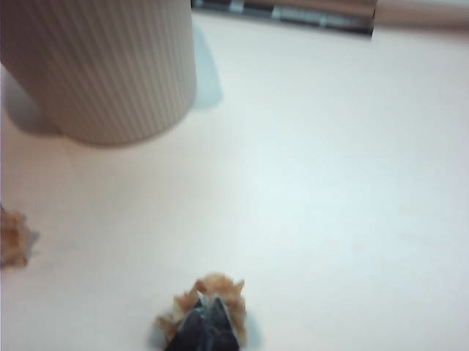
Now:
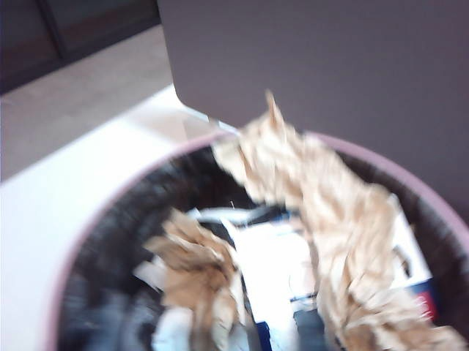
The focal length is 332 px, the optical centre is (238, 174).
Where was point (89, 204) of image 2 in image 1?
out of view
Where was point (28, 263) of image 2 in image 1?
out of view
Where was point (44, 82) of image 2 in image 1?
out of view
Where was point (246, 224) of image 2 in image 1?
out of view
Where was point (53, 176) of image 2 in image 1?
out of view
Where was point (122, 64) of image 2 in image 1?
out of view
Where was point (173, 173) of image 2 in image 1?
out of view
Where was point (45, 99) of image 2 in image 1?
out of view
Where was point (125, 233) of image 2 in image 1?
out of view
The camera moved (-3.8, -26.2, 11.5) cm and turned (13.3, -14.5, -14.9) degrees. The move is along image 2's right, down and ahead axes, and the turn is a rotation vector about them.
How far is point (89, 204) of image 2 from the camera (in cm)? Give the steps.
Match in image 1: out of view, so can't triangulate
Depth ~ 59.2 cm
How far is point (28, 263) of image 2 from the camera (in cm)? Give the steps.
Match in image 1: out of view, so can't triangulate
Depth ~ 51.0 cm
